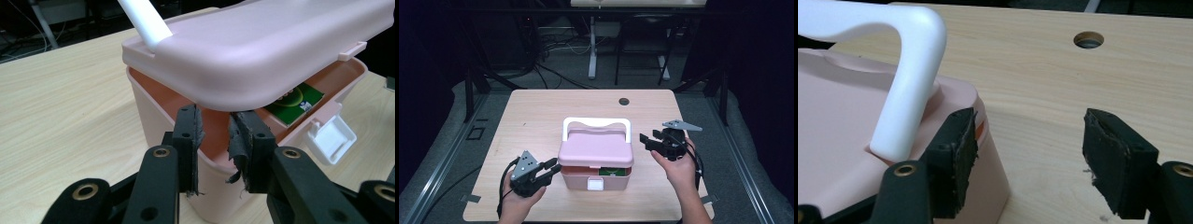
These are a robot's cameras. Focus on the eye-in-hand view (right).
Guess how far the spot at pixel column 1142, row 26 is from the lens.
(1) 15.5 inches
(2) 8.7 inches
1

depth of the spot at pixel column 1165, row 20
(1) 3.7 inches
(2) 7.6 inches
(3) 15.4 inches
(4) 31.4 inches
3

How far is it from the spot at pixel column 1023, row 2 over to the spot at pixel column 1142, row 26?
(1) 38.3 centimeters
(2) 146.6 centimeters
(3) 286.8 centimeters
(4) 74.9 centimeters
2

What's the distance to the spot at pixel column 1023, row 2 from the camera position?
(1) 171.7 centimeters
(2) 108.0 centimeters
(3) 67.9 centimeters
1

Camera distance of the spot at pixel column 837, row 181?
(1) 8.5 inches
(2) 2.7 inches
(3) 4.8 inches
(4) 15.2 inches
3

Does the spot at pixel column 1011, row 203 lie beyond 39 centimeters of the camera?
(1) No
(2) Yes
1

